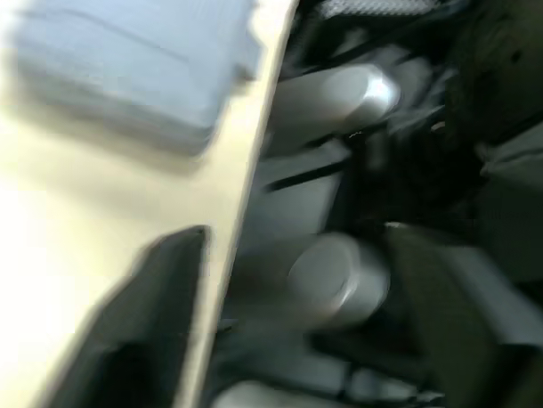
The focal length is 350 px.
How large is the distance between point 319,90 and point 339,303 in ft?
0.974

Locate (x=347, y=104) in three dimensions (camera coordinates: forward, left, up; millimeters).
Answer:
(456, -99, 130)

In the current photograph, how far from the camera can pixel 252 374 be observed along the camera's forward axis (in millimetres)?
862

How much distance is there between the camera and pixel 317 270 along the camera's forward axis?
372 mm

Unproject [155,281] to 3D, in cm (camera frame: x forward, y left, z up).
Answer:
(7.1, 2.4, -1.6)

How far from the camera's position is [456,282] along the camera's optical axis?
0.068m

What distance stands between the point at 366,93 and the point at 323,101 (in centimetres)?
6.5

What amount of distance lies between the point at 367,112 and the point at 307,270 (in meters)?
0.216

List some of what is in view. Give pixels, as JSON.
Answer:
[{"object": "case", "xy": [131, 62]}]

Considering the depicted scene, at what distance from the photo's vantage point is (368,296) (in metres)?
0.345

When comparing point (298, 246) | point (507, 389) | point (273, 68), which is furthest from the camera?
point (298, 246)

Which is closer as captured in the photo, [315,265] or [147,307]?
[147,307]

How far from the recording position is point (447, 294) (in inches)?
2.80

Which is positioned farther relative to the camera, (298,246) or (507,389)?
(298,246)

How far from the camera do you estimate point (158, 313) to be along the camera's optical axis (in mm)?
66

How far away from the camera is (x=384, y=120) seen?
431mm

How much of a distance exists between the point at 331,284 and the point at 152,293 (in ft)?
0.999

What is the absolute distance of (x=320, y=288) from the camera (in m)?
0.363
